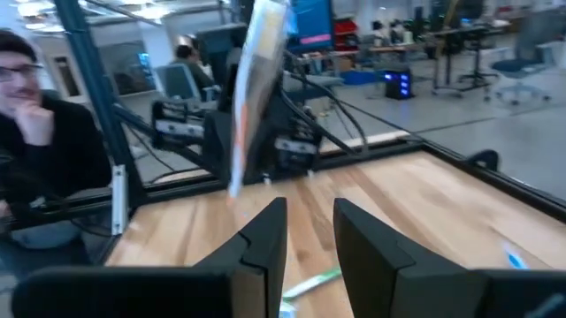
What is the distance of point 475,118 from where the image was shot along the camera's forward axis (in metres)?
3.45

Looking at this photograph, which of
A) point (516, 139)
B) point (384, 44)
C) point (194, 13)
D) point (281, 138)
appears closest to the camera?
point (281, 138)

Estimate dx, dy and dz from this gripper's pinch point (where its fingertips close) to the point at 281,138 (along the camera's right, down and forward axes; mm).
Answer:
(-12, -42, 205)

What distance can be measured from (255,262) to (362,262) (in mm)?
32

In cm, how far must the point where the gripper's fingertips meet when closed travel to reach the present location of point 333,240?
38.3

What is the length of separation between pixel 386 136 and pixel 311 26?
45.9 cm

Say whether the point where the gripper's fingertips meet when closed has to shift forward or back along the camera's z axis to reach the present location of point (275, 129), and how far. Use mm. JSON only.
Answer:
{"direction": "forward", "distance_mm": 189}

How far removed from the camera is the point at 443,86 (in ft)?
16.43

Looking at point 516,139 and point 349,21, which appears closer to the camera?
point 516,139

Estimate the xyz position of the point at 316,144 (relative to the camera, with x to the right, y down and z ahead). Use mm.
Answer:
(38, -18, 332)

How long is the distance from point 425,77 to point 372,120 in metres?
2.18

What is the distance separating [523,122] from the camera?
3179 millimetres

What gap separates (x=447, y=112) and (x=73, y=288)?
4434 mm

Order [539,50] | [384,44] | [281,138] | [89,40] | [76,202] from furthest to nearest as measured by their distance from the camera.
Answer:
[384,44], [539,50], [76,202], [89,40], [281,138]

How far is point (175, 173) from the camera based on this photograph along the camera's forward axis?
0.80 m

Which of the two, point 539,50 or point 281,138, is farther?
point 539,50

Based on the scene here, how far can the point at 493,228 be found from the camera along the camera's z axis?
0.44 metres

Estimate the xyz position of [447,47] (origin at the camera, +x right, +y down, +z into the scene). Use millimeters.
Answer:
(2736, -1873, 4733)

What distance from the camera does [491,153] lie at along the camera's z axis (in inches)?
23.75

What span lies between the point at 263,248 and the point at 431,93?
559.0cm

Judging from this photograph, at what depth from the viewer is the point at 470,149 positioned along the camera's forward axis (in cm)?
275.3

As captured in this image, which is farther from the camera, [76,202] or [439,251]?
[76,202]

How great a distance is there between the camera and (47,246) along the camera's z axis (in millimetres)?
1074

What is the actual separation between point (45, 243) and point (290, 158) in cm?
120.7

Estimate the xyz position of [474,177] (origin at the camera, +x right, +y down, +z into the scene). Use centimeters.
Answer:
(39.8, 3.7, 59.3)

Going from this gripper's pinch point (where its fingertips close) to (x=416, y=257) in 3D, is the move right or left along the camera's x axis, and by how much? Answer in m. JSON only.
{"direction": "right", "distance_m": 0.019}

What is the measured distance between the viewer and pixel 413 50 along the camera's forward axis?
5257 mm
